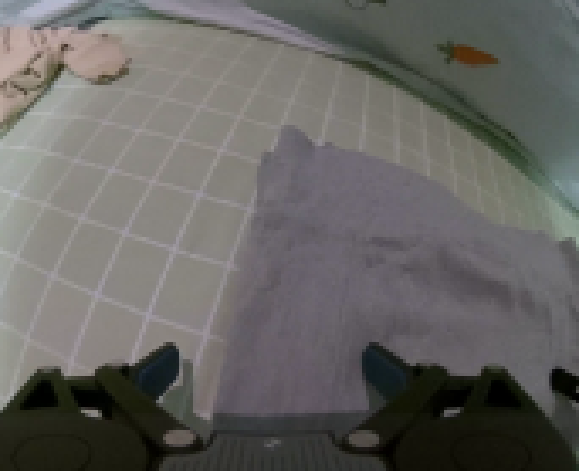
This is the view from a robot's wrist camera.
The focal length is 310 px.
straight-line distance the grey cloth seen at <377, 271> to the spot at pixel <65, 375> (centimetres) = 21.8
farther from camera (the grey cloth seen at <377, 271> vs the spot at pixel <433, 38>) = spot at pixel <433, 38>
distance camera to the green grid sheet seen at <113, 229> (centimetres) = 18.9
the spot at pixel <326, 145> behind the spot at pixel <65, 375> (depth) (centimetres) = 13.5
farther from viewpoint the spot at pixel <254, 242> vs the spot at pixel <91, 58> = spot at pixel <91, 58>
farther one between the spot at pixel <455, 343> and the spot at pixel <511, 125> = spot at pixel <511, 125>
